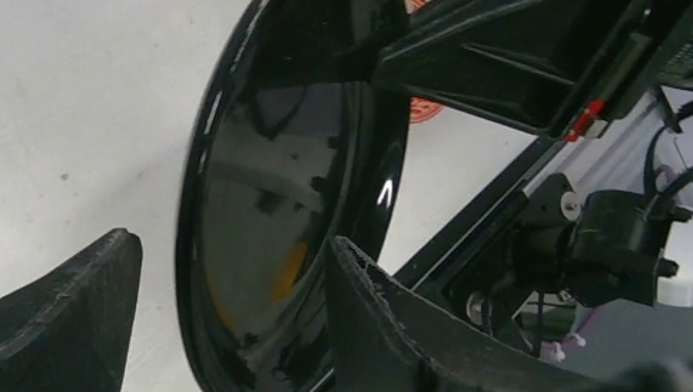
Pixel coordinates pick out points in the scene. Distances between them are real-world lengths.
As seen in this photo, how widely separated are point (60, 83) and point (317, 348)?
11.42 inches

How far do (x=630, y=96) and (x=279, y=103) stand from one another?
14.6 centimetres

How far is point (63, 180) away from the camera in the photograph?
1.318 feet

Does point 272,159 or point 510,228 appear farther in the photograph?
point 510,228

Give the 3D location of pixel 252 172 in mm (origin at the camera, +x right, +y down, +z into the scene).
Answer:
(-28, -7, 182)

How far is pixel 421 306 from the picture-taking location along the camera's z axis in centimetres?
9.9

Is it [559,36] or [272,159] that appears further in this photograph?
[559,36]

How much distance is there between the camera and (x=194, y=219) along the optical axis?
14.2 cm

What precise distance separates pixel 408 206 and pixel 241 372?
15.51 inches

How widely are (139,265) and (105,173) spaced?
30.2cm

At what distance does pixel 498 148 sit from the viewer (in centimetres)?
64.0

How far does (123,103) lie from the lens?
429 millimetres

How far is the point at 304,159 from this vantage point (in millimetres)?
212

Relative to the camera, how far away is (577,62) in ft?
0.824

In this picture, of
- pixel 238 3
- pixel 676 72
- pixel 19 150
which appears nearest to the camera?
pixel 676 72

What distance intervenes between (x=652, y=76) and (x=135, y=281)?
0.209 metres

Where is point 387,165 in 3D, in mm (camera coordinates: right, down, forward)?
(16, -13, 256)

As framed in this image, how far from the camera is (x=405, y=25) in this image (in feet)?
0.757

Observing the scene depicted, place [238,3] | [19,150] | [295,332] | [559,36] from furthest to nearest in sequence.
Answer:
1. [238,3]
2. [19,150]
3. [559,36]
4. [295,332]

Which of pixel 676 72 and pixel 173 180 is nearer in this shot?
pixel 676 72

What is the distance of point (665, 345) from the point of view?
2.502 ft

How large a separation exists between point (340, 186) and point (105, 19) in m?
0.283

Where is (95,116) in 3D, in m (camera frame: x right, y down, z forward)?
(-0.178, -0.056, 0.417)
